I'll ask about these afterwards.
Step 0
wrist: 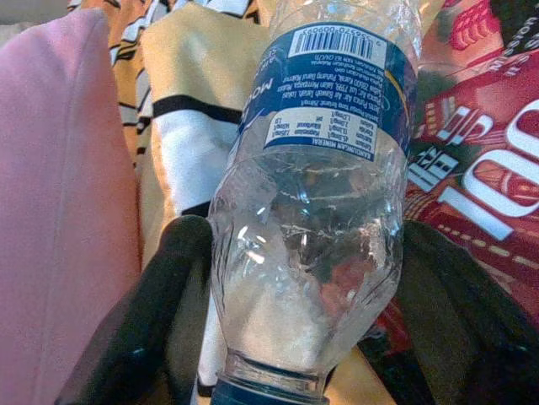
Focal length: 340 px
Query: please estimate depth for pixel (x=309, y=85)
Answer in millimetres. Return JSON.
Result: {"result_mm": 96}
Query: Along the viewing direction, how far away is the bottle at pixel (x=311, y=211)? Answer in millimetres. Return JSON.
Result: {"result_mm": 87}
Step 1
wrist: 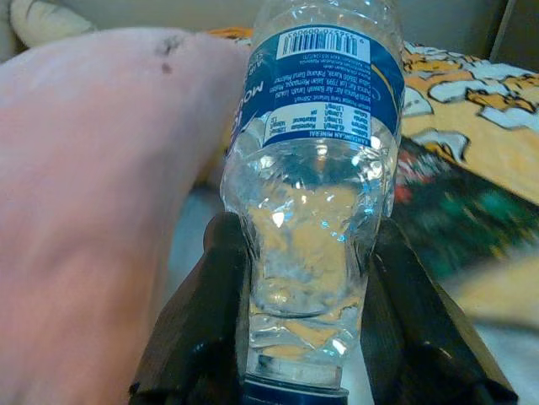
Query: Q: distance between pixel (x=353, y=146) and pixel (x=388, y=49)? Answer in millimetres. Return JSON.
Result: {"result_mm": 43}
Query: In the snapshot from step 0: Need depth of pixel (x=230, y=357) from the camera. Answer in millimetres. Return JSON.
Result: {"result_mm": 92}
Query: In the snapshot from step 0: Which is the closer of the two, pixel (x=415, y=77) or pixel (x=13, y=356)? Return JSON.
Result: {"result": "pixel (x=415, y=77)"}
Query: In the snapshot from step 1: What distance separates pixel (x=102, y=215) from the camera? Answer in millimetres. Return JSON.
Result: {"result_mm": 177}
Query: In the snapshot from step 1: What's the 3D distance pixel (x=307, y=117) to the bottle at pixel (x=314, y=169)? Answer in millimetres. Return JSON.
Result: {"result_mm": 15}
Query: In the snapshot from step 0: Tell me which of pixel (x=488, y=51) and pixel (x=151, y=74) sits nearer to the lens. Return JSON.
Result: {"result": "pixel (x=488, y=51)"}
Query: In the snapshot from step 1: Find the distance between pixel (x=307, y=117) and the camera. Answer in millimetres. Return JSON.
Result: {"result_mm": 94}
